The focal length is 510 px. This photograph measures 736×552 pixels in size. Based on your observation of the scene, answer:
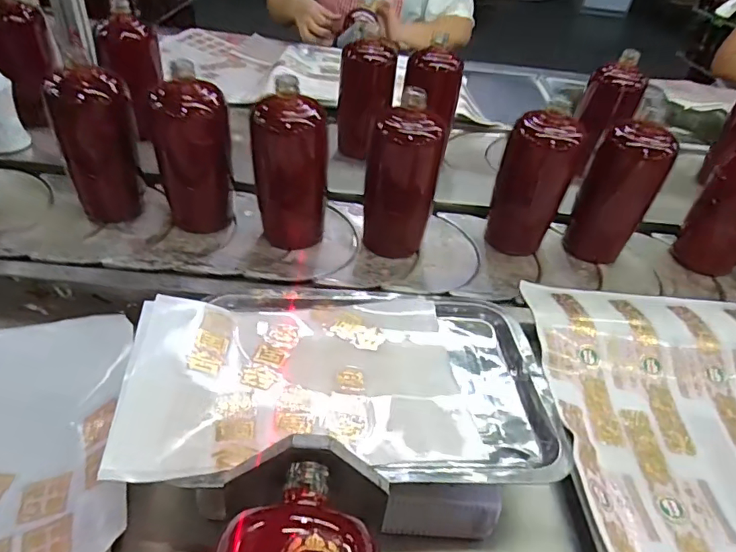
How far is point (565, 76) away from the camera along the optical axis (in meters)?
1.278

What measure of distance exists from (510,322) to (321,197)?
0.848 ft

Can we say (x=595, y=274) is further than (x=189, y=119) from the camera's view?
Yes

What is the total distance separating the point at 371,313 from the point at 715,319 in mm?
394

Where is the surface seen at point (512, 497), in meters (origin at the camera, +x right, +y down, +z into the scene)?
(0.119, 0.183, 0.419)

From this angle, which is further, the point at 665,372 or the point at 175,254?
the point at 175,254

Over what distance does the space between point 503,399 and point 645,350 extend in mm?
207

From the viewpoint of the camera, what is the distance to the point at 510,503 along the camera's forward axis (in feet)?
1.368

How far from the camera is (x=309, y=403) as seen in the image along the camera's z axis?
0.405 m

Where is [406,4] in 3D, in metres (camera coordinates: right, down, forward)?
(0.102, -0.719, 1.343)

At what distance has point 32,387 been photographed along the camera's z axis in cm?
45.2

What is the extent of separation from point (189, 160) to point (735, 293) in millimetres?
679

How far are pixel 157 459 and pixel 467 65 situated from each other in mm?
1246

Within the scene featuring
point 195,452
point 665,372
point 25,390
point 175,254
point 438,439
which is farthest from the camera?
point 175,254

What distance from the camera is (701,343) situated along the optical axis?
541 mm

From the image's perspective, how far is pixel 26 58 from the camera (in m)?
0.737

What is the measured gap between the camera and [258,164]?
0.552 metres

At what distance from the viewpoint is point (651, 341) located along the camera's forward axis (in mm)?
534

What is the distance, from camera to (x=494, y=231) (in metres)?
0.652

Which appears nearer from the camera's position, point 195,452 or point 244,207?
point 195,452

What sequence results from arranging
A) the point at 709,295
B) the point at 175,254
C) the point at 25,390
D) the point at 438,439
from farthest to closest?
the point at 709,295 > the point at 175,254 > the point at 25,390 > the point at 438,439

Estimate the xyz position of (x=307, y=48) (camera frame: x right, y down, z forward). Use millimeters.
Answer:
(-127, -480, 1070)
